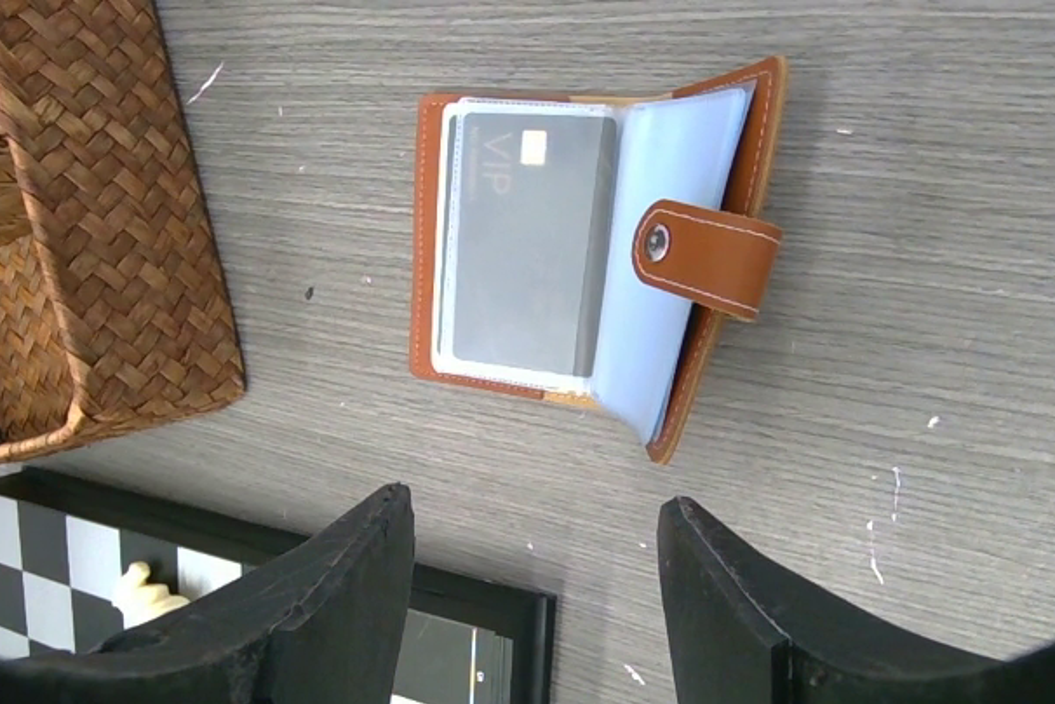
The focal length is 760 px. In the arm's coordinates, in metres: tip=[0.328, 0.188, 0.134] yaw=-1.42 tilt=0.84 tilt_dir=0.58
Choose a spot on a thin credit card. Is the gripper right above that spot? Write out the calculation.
Thin credit card: at (531, 164)
Going straight down, the gripper lands at: (686, 428)
Gap right in the image ≈ -0.051 m
Gap up in the image ≈ 0.088 m
Image right, in the arm's axes = (cos(yaw), sin(yaw)) = (cos(-1.42), sin(-1.42)) = (0.150, -0.989)
Image up, in the arm's axes = (-sin(yaw), cos(yaw)) = (0.989, 0.150)
Move = gap right × image right + gap up × image up = -0.051 × (0.150, -0.989) + 0.088 × (0.989, 0.150) = (0.079, 0.064) m
Target = tip + move = (0.328, 0.188) + (0.079, 0.064) = (0.407, 0.252) m
Length of the move = √(0.079² + 0.064²) = 0.102 m
Lined up (within 0.02 m)? 0.102 ≥ 0.02, so no
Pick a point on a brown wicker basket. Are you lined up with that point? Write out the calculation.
Brown wicker basket: at (25, 335)
Going straight down, the gripper lands at: (686, 428)
Gap right in the image ≈ -0.348 m
Gap up in the image ≈ 0.027 m
Image right, in the arm's axes = (cos(yaw), sin(yaw)) = (cos(-1.42), sin(-1.42)) = (0.150, -0.989)
Image up, in the arm's axes = (-sin(yaw), cos(yaw)) = (0.989, 0.150)
Move = gap right × image right + gap up × image up = -0.348 × (0.150, -0.989) + 0.027 × (0.989, 0.150) = (-0.025, 0.348) m
Target = tip + move = (0.328, 0.188) + (-0.025, 0.348) = (0.303, 0.536) m
Length of the move = √((-0.025)² + 0.348²) = 0.349 m
Lined up (within 0.02 m)? 0.349 ≥ 0.02, so no
